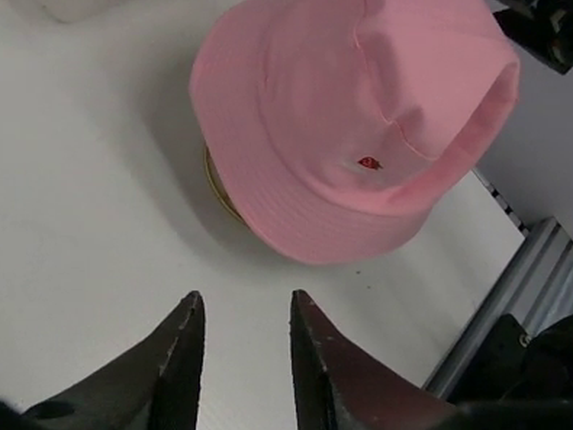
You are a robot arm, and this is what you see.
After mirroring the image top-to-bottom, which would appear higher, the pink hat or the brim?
the brim
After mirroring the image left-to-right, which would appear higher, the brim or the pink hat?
the pink hat
